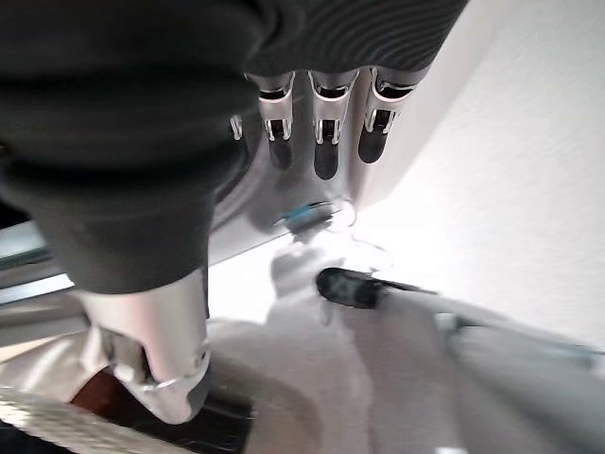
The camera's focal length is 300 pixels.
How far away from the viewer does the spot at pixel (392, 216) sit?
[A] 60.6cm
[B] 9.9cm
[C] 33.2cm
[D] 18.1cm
[A] 60.6cm
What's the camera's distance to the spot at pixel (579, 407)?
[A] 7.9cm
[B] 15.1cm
[B] 15.1cm
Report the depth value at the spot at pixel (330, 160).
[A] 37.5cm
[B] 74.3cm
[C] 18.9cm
[C] 18.9cm
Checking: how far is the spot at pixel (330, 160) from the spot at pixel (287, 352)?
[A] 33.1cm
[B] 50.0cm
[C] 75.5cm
[B] 50.0cm
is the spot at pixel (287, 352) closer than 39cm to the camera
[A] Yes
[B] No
[B] No
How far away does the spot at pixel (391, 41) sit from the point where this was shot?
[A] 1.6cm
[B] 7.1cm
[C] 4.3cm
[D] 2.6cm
[B] 7.1cm
